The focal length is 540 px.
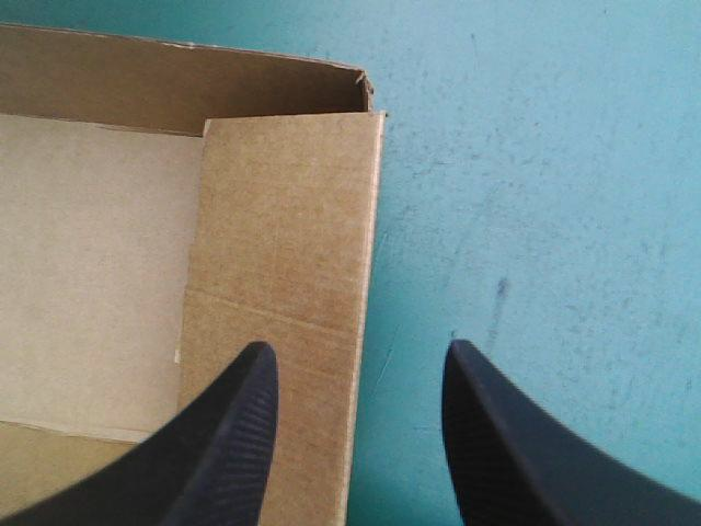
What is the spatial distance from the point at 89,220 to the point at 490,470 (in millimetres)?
293

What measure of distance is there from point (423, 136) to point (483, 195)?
0.160ft

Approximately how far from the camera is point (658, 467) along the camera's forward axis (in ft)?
0.978

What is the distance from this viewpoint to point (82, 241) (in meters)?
0.318

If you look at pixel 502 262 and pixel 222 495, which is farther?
pixel 502 262

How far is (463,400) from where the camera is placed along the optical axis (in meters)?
0.101

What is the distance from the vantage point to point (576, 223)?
308mm

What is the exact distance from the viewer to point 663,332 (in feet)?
0.991

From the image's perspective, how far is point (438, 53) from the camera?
318mm

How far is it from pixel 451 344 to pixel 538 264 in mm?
209

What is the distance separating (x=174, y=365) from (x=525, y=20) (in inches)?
11.12

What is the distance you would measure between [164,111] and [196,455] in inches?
9.30

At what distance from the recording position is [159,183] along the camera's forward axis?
0.315 m

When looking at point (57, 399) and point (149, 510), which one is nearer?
point (149, 510)

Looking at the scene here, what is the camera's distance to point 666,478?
0.976 ft

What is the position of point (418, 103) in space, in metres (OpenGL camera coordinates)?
(0.041, 0.078, -0.316)

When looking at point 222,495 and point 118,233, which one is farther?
point 118,233

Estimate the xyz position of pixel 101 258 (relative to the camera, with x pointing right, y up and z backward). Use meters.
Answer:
(-0.144, -0.012, -0.316)

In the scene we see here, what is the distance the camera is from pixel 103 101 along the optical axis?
278 millimetres

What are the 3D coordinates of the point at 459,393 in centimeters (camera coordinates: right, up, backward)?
(2.1, -3.0, -10.3)

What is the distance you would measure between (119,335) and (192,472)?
26.5cm
